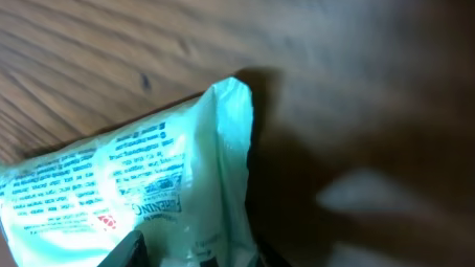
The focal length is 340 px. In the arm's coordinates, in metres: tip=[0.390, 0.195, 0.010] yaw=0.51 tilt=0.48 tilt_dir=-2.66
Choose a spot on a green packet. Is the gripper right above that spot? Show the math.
Green packet: pixel (151, 178)
Where the gripper would land: (195, 250)
Gap right in the picture ≈ -0.012 m
Gap up in the picture ≈ 0.022 m
Picture right, in the arm's axes = (cos(yaw), sin(yaw)) = (cos(0.51), sin(0.51)) = (0.873, 0.488)
Picture up, in the arm's axes = (-sin(yaw), cos(yaw)) = (-0.488, 0.873)
Move = gap right × picture right + gap up × picture up = -0.012 × (0.873, 0.488) + 0.022 × (-0.488, 0.873) = (-0.021, 0.013) m
Goal = tip + move = (0.390, 0.195) + (-0.021, 0.013) = (0.369, 0.208) m
Distance to move = √((-0.021)² + 0.013²) = 0.025 m
Lined up (within 0.02 m)? 0.025 ≥ 0.02, so no
